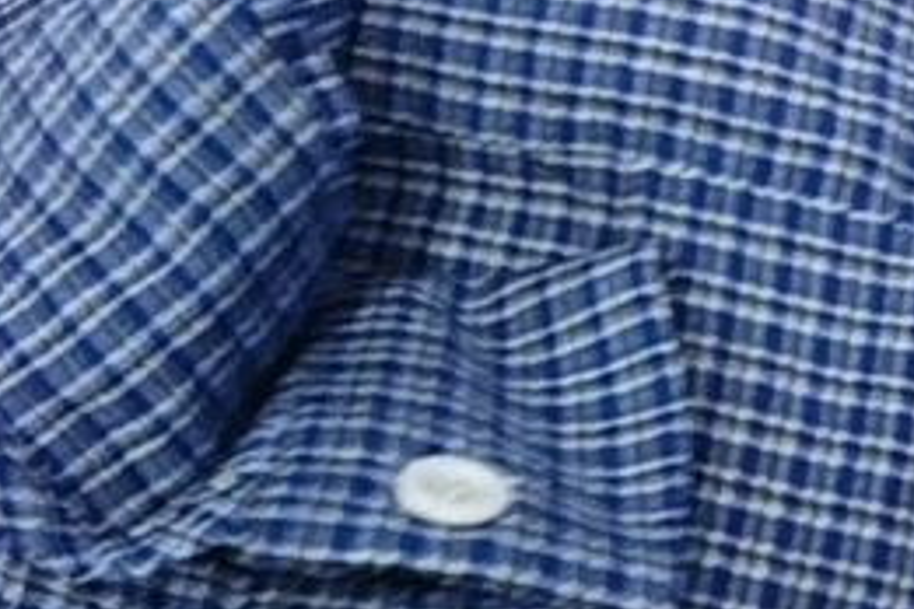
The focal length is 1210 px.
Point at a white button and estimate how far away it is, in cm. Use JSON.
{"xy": [453, 491], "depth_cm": 13.5}
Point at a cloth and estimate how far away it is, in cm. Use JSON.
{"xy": [695, 19], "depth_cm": 17.4}
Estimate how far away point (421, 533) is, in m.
0.130
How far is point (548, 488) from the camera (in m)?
0.141
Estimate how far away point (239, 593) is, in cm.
14.3
